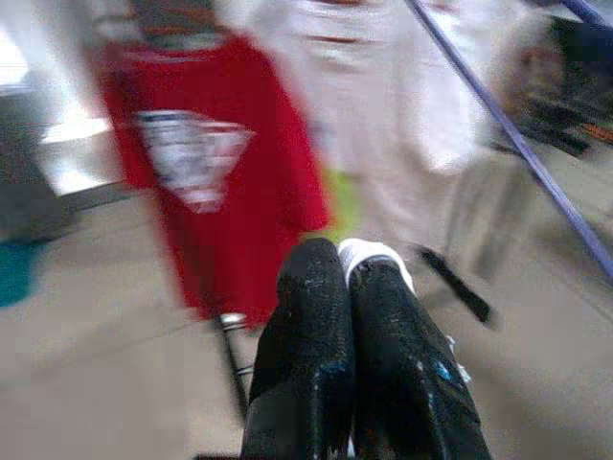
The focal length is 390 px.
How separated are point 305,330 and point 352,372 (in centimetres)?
1.0

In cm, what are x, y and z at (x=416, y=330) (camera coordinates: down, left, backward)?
(1.7, -1.8, -6.4)

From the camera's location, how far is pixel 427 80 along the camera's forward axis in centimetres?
57.2

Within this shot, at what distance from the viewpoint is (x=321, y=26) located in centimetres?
60.2

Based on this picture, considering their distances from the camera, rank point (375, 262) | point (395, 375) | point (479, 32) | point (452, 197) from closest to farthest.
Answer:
point (395, 375)
point (375, 262)
point (479, 32)
point (452, 197)

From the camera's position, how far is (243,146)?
0.559 m

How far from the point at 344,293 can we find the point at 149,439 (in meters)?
0.962

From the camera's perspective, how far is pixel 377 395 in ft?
0.200

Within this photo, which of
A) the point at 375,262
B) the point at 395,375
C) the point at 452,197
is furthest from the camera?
the point at 452,197

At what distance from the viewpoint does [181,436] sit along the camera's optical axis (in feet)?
2.769

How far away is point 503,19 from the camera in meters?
0.561

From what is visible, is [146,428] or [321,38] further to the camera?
[146,428]

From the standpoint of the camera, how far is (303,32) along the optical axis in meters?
0.615

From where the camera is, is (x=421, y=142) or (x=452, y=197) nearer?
(x=421, y=142)

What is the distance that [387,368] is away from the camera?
0.198 ft

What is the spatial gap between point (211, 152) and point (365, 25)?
302 mm

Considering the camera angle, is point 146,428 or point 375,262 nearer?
point 375,262

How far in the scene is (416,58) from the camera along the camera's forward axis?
56.4 centimetres

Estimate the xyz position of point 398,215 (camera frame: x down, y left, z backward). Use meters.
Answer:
(-0.031, -0.174, -0.767)

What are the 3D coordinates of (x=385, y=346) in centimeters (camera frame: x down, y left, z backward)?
(1.9, -1.2, -6.3)

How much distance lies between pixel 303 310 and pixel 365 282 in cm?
1.5

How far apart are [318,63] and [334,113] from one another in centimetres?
8.9
